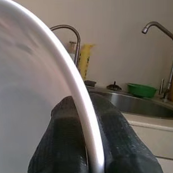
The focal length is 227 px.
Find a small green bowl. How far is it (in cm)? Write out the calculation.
Location: (142, 90)
Edge pixels: (127, 89), (155, 93)
Apparent span = √((155 - 127)² + (93 - 89)²) = 28 px
Physical span ≈ 12.5 cm
Distance = focal length × physical span / apparent span = 227 × 12.5 / 28 = 101.3 cm
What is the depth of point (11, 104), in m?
0.128
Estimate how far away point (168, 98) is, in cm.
103.6
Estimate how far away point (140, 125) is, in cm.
55.6
